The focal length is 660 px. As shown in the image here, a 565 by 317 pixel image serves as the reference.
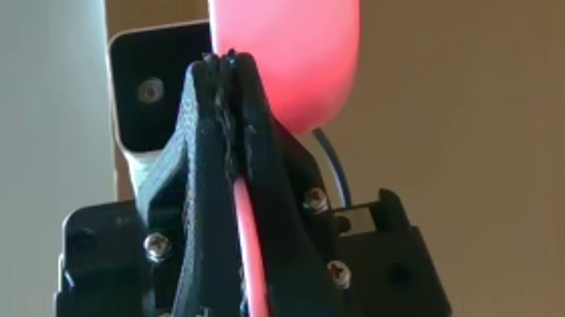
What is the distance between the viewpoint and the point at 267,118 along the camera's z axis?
0.401 ft

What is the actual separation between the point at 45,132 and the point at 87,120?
186 millimetres

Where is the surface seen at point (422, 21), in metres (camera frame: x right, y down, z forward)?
(0.183, -0.181, 0.854)

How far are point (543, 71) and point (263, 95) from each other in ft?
2.657

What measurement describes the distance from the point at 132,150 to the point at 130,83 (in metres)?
0.021

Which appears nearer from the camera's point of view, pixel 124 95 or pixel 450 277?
pixel 124 95

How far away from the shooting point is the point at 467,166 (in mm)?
878

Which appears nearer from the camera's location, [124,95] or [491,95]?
[124,95]

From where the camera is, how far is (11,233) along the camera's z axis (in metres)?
2.710

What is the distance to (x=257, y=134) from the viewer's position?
120 millimetres

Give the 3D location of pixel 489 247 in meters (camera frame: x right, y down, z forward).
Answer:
(0.275, 0.116, 0.891)

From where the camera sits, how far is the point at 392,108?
87.5 centimetres

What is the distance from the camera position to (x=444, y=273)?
2.958ft

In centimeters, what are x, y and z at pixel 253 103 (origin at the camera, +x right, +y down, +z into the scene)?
(-0.6, -1.0, 12.2)

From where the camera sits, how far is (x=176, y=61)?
0.669ft

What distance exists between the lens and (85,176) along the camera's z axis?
8.710ft

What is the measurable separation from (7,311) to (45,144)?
73.2 centimetres

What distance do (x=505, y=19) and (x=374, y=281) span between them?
0.749 m

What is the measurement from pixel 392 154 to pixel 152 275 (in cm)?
74.7

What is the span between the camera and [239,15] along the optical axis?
0.132 metres
